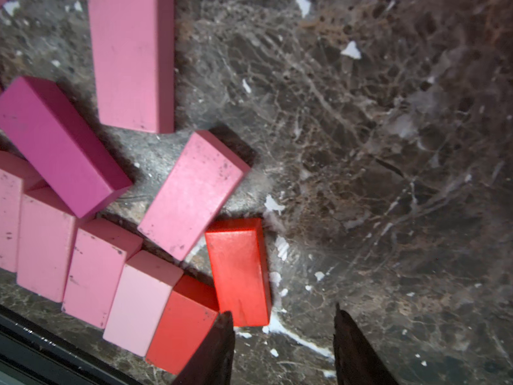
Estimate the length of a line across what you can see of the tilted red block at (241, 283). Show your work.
Physical span ≈ 6.2 cm
Edge pixels: (231, 219), (248, 326)
Span in the image = √((248 − 231)² + (326 − 219)²) = 108 px
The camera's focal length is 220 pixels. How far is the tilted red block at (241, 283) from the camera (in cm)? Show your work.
Depth = focal length × physical span ÷ span in the image = 220 × 6.2 ÷ 108 = 12.6 cm
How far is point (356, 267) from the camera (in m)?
0.13
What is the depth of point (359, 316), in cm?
13.9
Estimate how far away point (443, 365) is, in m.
0.14
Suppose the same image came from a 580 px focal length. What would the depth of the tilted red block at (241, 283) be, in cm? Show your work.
Depth = focal length × physical span ÷ span in the image = 580 × 6.2 ÷ 108 = 33.3 cm
